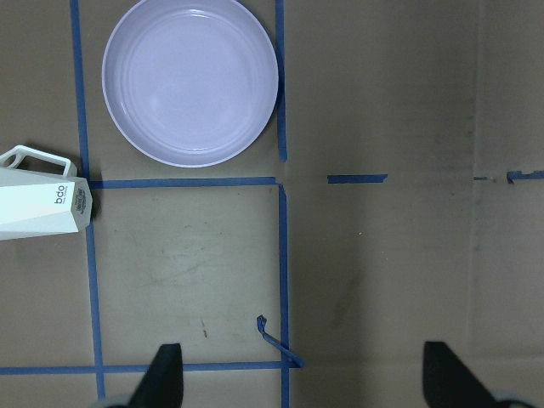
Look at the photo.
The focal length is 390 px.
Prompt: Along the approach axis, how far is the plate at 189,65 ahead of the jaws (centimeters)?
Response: 32.4 cm

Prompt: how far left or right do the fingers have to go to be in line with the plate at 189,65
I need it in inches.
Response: Left: 4.4 in

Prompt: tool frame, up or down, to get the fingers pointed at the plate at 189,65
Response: Up

